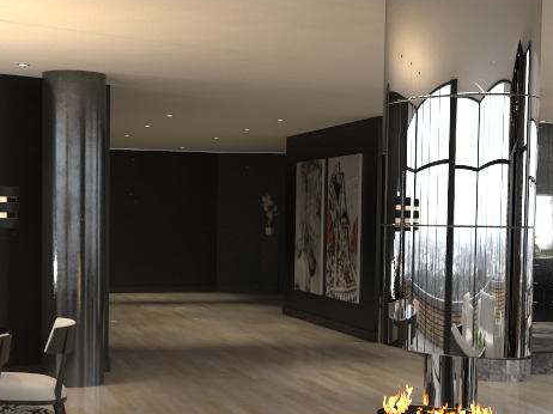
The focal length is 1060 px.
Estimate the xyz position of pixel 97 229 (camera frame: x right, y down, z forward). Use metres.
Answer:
(-1.56, 0.20, 9.21)

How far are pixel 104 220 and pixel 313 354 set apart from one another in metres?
3.28

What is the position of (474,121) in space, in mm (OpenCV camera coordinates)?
(885, -379, 4779)

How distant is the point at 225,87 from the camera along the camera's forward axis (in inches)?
402

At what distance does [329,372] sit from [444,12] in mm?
5916

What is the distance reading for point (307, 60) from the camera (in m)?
8.36

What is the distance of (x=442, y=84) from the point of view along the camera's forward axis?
4864 millimetres

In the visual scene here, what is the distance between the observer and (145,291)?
20.2m

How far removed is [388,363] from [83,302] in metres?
3.50

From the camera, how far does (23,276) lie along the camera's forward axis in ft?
31.1

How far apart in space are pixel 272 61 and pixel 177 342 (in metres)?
4.96

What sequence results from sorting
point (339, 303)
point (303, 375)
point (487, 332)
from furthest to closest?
point (339, 303), point (303, 375), point (487, 332)

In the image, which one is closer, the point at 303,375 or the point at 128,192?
the point at 303,375

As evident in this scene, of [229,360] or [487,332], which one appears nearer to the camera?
[487,332]

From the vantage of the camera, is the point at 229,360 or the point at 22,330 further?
the point at 229,360

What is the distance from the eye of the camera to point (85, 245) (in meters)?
9.12

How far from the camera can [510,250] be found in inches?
187

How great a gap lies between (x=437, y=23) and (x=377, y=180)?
311 inches

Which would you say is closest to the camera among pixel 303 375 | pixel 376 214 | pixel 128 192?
pixel 303 375

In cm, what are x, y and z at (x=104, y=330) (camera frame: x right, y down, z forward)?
(-164, 119, 1002)

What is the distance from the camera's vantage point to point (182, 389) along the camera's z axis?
908cm

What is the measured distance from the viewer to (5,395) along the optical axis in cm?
656

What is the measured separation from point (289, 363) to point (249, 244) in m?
9.83
